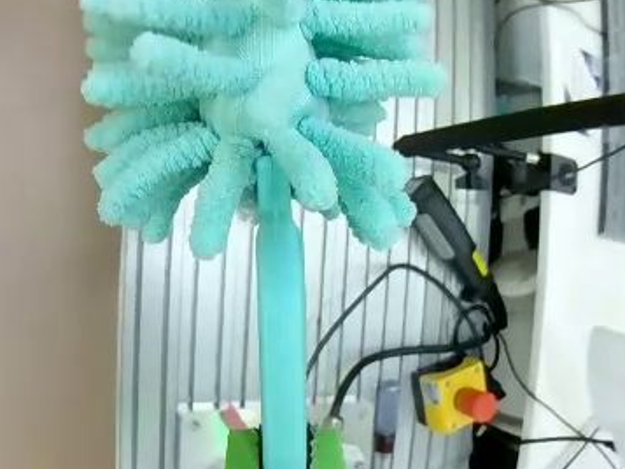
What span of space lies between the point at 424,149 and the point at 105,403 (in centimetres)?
37.1

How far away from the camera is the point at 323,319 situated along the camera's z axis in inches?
28.34

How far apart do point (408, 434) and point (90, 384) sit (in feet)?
1.468

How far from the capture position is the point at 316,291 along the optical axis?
0.715m

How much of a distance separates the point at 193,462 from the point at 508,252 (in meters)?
0.491

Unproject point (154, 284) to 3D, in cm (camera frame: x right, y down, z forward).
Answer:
(-16.0, 5.0, 63.2)

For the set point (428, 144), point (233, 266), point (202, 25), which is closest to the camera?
point (202, 25)

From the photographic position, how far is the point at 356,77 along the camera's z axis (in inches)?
4.65

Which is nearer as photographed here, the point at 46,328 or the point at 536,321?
the point at 46,328

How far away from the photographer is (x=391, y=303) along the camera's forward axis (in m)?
0.763

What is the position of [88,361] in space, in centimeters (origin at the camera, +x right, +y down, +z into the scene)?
(-17.3, 9.7, 46.2)

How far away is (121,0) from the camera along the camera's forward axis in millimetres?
104

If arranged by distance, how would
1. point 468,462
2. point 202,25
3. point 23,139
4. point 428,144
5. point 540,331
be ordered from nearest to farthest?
point 202,25
point 23,139
point 428,144
point 540,331
point 468,462

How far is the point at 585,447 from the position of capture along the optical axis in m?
0.774

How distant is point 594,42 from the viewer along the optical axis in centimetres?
80.0

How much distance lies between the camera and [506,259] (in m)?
0.841

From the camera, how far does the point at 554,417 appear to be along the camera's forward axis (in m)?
0.758

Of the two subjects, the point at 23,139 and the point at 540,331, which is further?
the point at 540,331

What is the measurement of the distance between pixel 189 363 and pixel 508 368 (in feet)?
1.465

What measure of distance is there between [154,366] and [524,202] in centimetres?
52.0

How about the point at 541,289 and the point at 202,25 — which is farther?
the point at 541,289

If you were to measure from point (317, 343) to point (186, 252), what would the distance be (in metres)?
0.186

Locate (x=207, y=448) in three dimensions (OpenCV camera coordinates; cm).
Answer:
(-11.1, 22.9, 64.5)
